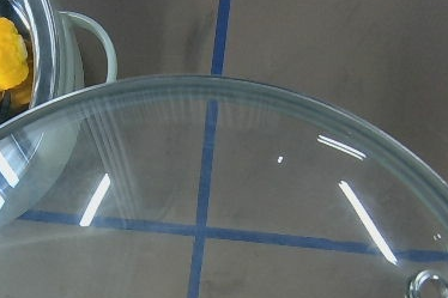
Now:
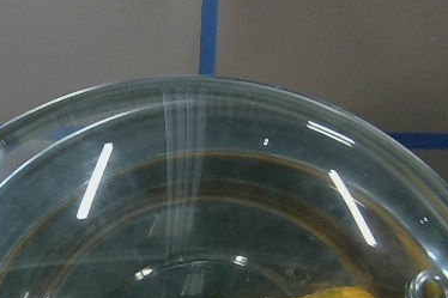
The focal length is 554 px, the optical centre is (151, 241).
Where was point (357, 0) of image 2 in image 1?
out of view
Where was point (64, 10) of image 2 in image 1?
out of view
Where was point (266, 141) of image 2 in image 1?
out of view
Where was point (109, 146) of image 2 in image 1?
out of view
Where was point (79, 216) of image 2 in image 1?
out of view
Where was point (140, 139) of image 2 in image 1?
out of view
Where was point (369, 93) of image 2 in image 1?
out of view
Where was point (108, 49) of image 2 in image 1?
out of view
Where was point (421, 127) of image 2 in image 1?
out of view
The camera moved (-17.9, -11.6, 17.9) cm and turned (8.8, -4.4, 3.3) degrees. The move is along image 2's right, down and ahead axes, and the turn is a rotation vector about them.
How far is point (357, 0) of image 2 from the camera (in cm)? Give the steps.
In image 1: out of view, so can't triangulate
Depth ≈ 33.9 cm
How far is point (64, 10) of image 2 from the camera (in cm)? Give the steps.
In image 1: out of view, so can't triangulate
Depth ≈ 35.2 cm
